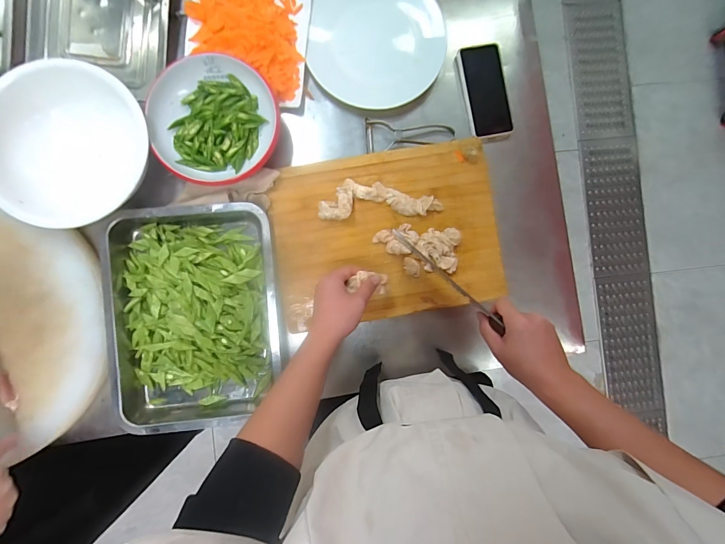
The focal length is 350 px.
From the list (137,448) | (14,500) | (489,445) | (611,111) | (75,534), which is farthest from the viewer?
(611,111)

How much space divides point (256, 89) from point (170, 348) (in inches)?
17.43

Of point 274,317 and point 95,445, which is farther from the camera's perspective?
point 95,445

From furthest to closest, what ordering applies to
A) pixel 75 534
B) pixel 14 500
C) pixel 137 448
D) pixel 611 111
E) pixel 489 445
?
pixel 611 111 > pixel 137 448 > pixel 75 534 > pixel 14 500 > pixel 489 445

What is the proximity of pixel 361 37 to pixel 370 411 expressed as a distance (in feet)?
1.981

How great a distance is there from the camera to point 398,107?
0.607 m

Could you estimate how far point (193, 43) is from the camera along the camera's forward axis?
0.582 meters

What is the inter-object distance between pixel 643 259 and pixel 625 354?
0.414 meters

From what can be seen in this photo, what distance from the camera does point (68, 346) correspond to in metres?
0.557

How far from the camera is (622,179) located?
1.444m

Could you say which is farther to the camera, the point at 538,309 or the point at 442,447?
the point at 538,309

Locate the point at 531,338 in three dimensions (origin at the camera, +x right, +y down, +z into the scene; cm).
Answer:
(21.0, 8.3, 43.3)

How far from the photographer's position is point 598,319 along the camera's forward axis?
1479mm

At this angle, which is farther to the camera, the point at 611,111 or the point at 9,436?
the point at 611,111

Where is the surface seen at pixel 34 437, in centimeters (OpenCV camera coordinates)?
(-52.3, 26.4, 56.6)

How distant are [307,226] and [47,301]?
0.425 metres

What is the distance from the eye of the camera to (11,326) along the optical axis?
1.800 ft

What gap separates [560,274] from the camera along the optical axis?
0.636 meters

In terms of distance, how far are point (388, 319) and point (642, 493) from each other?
0.407 m

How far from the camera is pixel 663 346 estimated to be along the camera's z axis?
4.882 feet

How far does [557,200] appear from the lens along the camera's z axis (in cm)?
63.1

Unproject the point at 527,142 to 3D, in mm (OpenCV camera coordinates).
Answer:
(300, -234, 627)

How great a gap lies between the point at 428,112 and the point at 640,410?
1.606 meters
